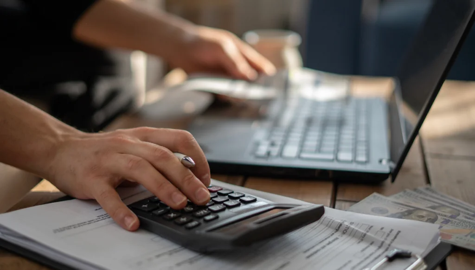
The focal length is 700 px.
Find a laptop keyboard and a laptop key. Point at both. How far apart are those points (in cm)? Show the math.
Laptop keyboard: pixel (319, 132), depth ≈ 94.3 cm
Laptop key: pixel (317, 156), depth ≈ 84.4 cm
Gap in the image plane ≈ 3.2 cm
Depth gap = 94.3 - 84.4 = 9.9 cm
Total distance = sqrt(gap in the image plane^2 + depth gap^2) = sqrt(3.2^2 + 9.9^2) = 10.4 cm
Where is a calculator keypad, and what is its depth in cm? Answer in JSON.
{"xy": [195, 210], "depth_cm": 66.8}
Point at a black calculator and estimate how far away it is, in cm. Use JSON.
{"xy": [224, 220], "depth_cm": 64.1}
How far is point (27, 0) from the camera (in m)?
1.205
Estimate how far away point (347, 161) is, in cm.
82.9
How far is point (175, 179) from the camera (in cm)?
69.6
